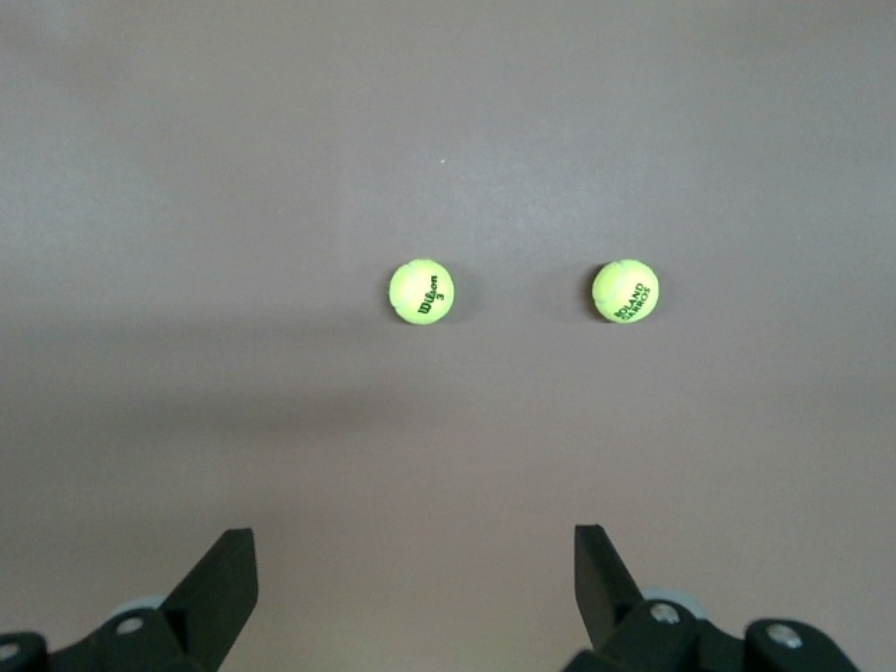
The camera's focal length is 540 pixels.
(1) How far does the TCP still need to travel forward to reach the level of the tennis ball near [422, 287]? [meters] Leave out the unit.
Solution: 0.38
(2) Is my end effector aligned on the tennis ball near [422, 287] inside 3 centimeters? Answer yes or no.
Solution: No
